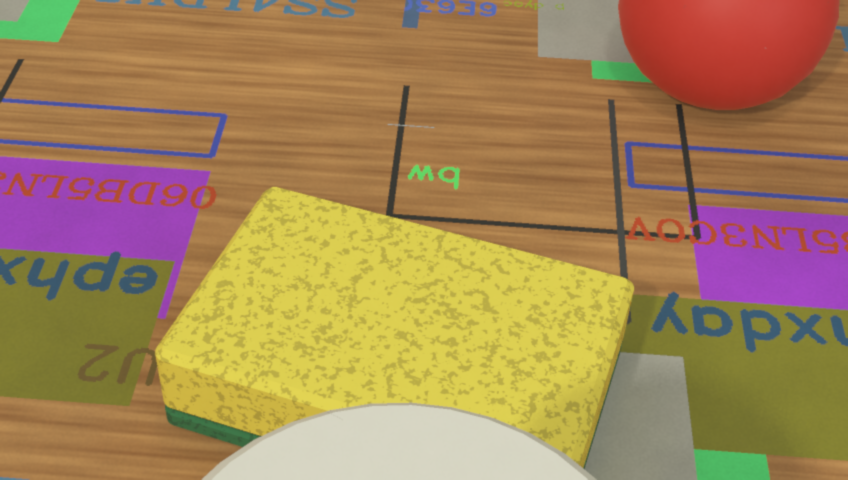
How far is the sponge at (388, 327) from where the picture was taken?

The z-distance from the camera to the sponge at (388, 327) is 11.5 in.

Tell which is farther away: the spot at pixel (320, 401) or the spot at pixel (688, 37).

For the spot at pixel (320, 401) versus the spot at pixel (688, 37), the deeper object is the spot at pixel (688, 37).

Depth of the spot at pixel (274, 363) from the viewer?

The z-distance from the camera to the spot at pixel (274, 363) is 11.1 in.

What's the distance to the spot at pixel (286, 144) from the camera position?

From the viewpoint of this photo, the spot at pixel (286, 144) is 15.2 in away.

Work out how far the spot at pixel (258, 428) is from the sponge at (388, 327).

distance from the spot at pixel (258, 428) to the sponge at (388, 327) is roughly 1.5 in

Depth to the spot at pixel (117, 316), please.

Along the camera's viewing axis, the spot at pixel (117, 316) is 12.9 in out.

